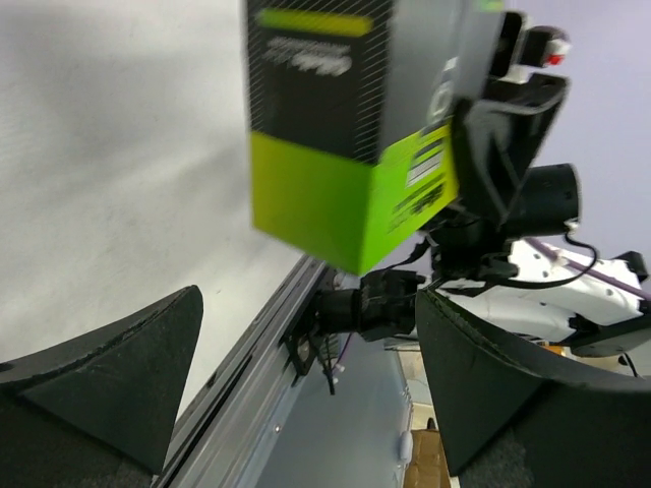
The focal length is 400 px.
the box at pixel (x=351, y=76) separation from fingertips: 76 mm.
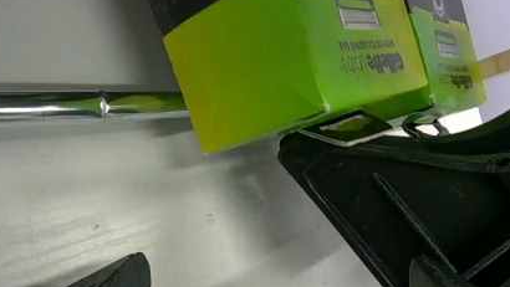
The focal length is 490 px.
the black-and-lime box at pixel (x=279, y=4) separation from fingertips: 78 mm.
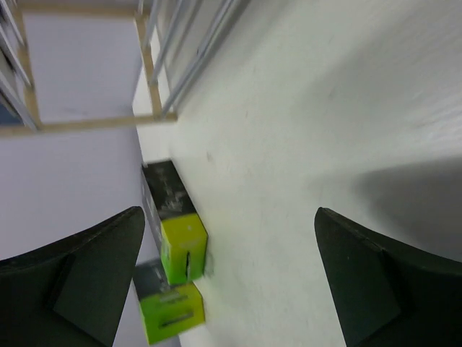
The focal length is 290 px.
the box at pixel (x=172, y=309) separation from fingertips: 374 mm.
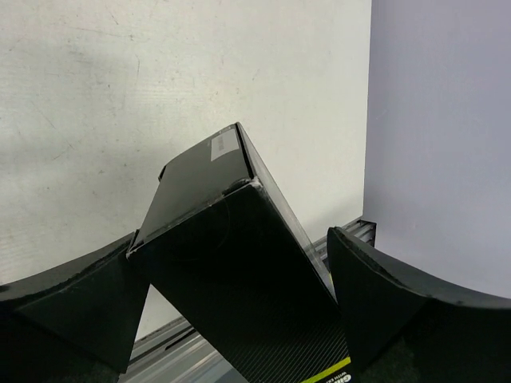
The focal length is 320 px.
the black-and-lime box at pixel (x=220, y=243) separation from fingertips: 44 mm.
